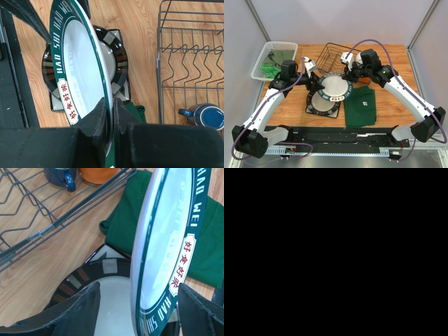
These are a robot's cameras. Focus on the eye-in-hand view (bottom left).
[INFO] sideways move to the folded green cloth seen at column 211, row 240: Right 15.6 cm.
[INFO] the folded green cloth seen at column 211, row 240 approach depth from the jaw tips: 23.5 cm.
